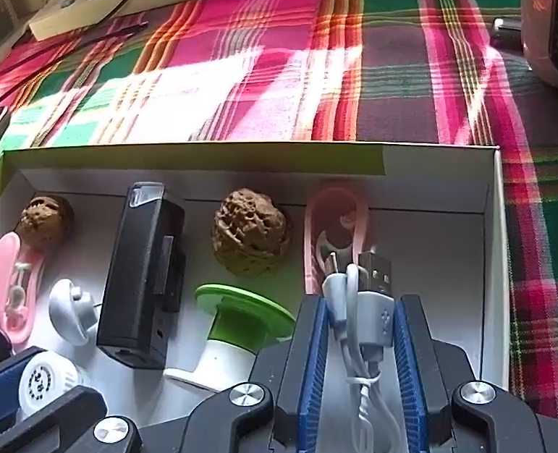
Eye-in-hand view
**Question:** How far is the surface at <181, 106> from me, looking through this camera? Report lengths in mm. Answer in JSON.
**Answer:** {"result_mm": 241}

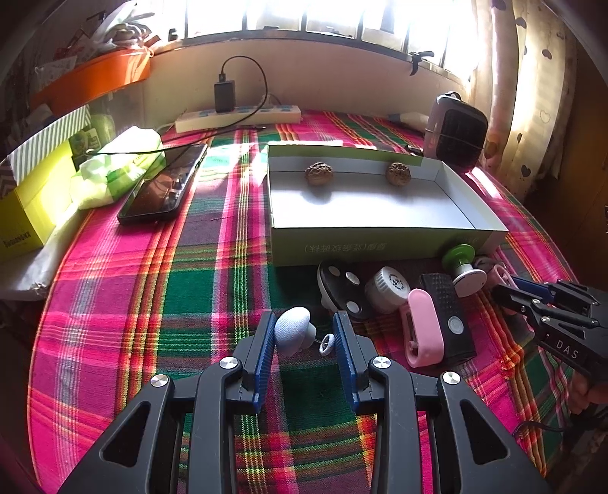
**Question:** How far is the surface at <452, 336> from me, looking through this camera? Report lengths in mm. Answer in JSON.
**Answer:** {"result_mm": 115}

